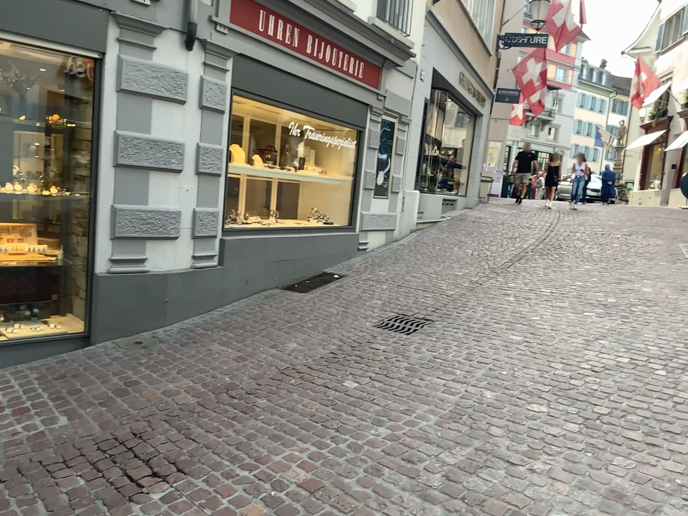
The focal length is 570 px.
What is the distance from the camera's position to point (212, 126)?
196 inches

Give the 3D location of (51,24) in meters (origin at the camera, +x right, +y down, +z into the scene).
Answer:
(-1.94, -1.58, 3.87)

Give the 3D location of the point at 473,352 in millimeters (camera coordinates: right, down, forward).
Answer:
(1012, 706, 4316)

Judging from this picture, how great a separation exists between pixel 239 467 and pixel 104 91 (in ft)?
9.67

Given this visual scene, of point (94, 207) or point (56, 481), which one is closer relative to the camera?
point (56, 481)

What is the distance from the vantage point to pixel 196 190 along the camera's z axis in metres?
4.90

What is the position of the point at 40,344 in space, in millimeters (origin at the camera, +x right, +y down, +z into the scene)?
(-2167, 623, 4168)

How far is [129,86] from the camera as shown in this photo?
4258 millimetres

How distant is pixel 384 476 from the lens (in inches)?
101

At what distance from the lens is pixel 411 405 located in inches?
131

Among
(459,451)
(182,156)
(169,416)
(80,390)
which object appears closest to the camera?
(459,451)

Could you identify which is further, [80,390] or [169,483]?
[80,390]

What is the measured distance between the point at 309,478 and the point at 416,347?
79.9 inches

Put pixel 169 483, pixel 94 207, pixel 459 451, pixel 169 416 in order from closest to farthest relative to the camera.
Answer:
pixel 169 483, pixel 459 451, pixel 169 416, pixel 94 207

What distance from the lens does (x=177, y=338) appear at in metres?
4.48

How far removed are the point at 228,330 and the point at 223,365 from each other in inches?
28.7

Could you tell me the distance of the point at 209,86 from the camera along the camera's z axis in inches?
192

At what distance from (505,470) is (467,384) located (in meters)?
1.07

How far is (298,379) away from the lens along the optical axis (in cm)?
374

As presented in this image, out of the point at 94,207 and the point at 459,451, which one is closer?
the point at 459,451

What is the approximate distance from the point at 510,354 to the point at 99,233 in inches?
126

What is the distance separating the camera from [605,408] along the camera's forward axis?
329 centimetres

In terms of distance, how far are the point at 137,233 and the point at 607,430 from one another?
3508mm
